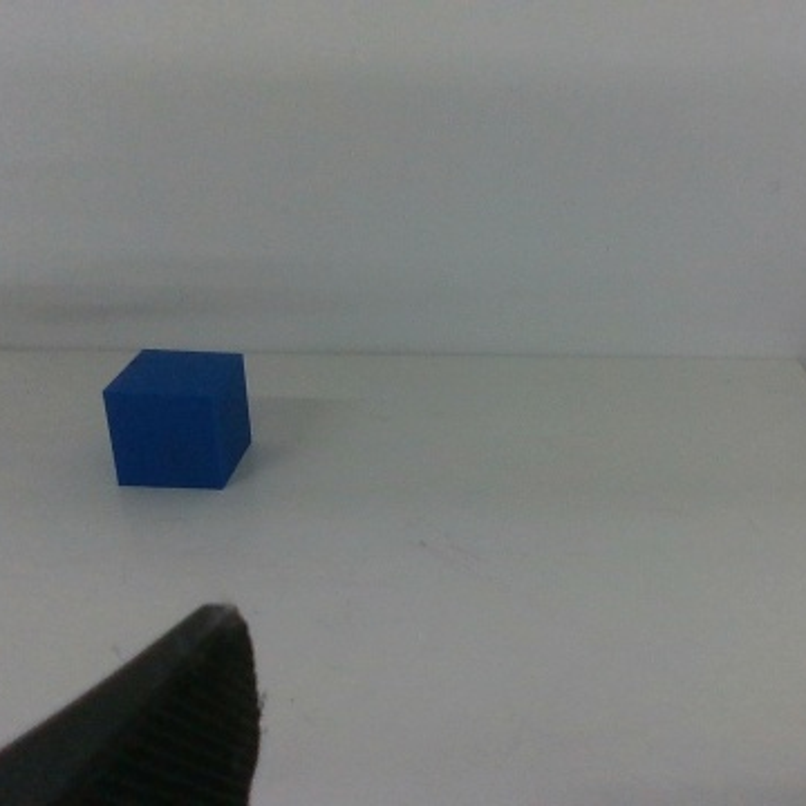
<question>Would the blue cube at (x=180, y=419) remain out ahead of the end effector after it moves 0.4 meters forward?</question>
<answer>nope</answer>
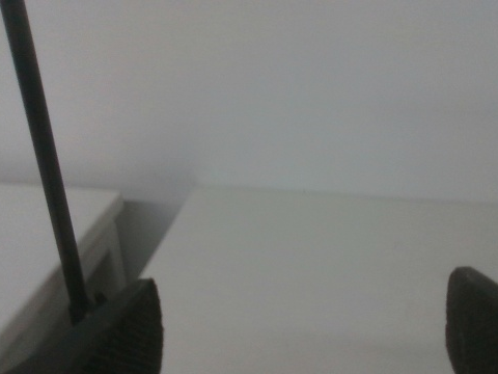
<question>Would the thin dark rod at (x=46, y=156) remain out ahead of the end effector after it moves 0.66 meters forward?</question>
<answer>nope</answer>
